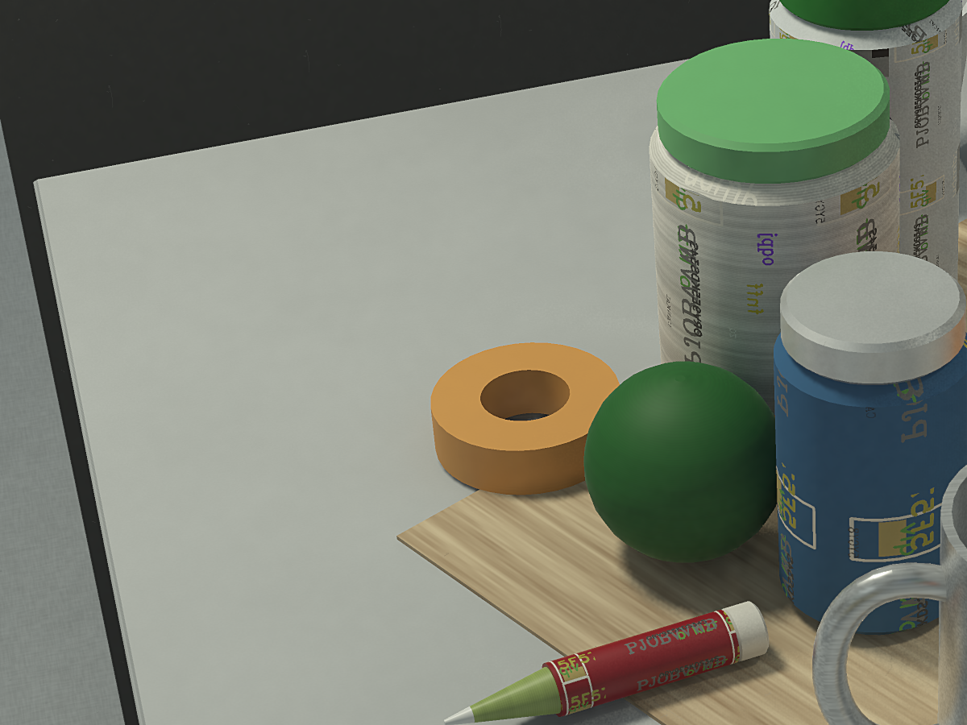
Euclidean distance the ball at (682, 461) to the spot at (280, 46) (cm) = 52.7
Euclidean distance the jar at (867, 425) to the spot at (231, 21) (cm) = 58.4
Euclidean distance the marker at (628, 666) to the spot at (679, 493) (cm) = 6.0
